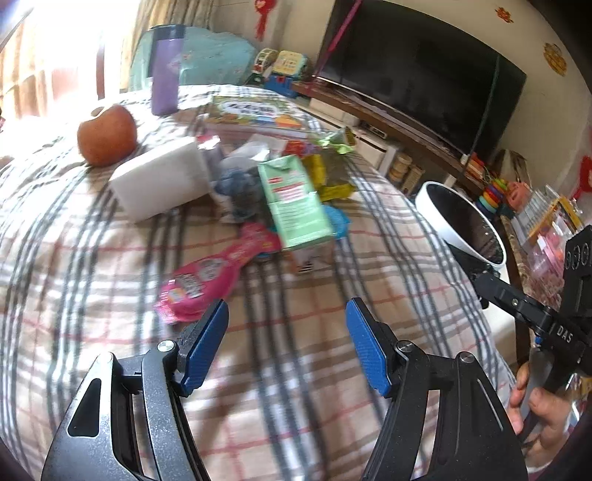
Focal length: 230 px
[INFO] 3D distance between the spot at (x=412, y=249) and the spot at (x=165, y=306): 0.255 metres
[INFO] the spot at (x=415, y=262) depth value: 0.224 metres
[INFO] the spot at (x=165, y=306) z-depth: 0.129 metres
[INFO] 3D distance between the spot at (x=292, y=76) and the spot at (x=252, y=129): 1.357 metres
